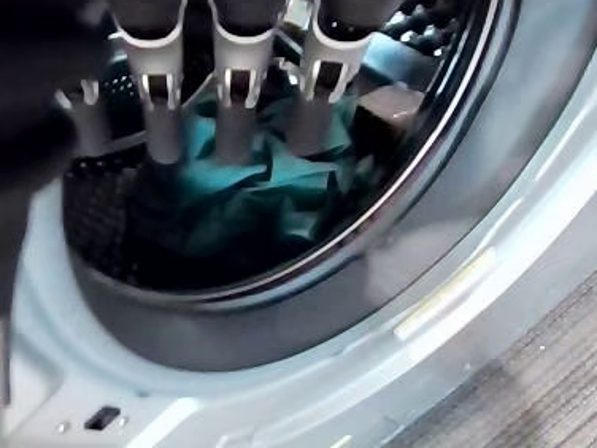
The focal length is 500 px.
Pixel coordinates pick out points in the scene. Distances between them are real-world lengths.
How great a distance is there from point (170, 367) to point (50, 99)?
0.22 m

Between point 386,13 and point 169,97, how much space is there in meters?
0.08

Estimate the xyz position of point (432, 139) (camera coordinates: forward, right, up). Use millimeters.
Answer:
(365, 91, 58)

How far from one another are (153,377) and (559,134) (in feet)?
0.93

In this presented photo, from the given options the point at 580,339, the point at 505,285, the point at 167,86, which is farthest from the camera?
the point at 580,339

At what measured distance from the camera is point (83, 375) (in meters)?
0.20

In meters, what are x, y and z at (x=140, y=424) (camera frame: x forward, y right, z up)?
(0.254, -0.085, -0.109)

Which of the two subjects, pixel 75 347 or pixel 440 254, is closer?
pixel 75 347

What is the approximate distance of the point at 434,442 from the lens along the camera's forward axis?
22.32 inches

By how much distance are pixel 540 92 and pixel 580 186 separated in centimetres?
8.4

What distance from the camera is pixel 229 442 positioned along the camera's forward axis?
32.2 centimetres

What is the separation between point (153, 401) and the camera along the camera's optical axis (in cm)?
24.9

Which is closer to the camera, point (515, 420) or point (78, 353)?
point (78, 353)

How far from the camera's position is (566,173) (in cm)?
37.2

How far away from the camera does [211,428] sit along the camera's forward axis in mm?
300

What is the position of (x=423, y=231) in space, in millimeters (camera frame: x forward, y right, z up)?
(384, 90, -6)

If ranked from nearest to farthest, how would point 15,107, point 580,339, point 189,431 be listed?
point 15,107, point 189,431, point 580,339

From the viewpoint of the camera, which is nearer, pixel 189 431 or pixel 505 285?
pixel 189 431

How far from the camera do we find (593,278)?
0.57 m

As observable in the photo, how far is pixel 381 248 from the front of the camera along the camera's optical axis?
394 mm

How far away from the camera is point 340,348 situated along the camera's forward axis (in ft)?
1.18

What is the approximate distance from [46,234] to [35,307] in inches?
1.18
